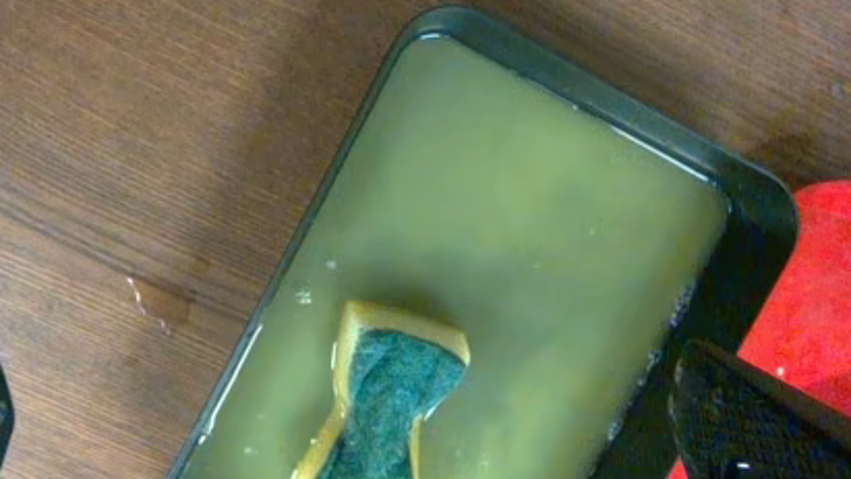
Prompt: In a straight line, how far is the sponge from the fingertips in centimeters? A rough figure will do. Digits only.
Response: 20

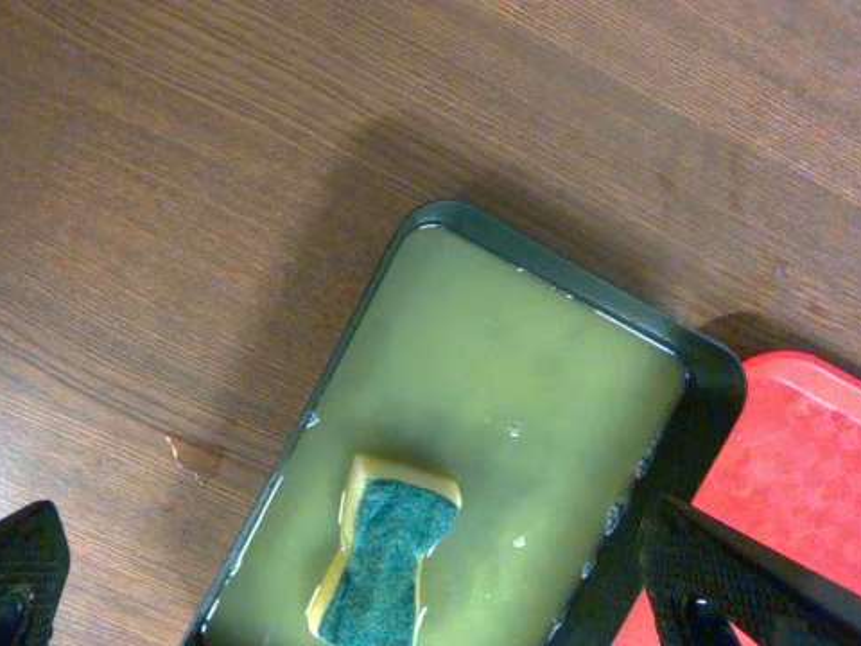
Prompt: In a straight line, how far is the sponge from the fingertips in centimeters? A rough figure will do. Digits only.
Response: 20

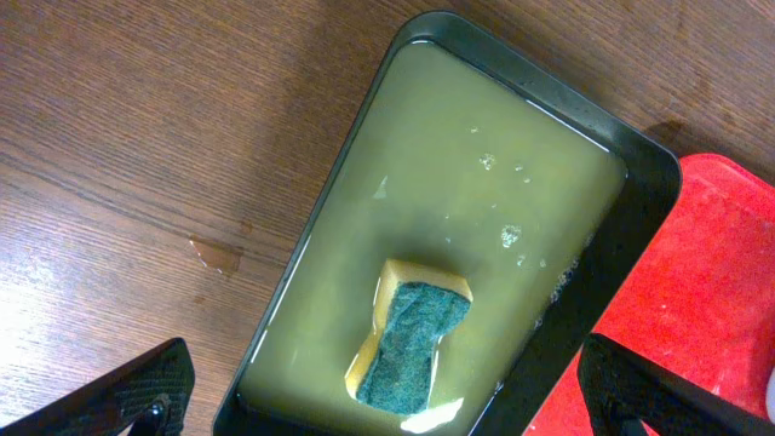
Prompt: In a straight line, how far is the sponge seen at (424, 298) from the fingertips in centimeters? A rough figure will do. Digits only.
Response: 14

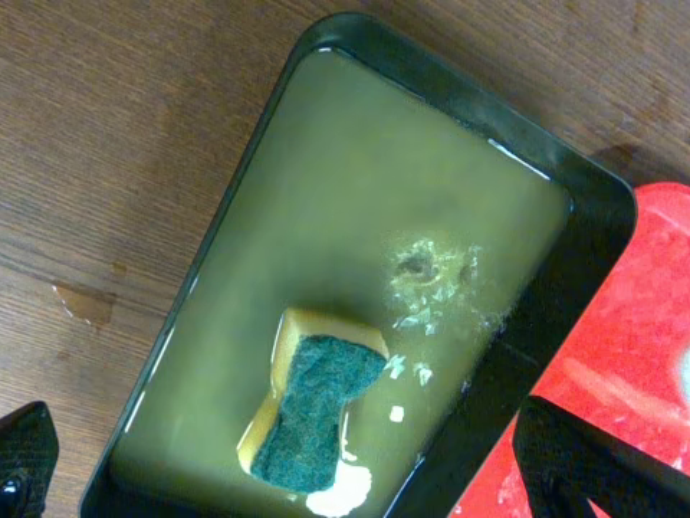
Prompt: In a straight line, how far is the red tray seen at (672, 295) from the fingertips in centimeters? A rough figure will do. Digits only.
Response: 31

